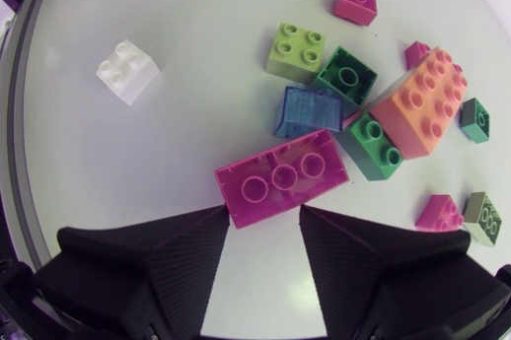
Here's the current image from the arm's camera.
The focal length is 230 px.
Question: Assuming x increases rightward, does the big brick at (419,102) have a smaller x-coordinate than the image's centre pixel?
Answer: no

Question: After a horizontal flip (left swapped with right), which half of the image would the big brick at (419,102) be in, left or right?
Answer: left

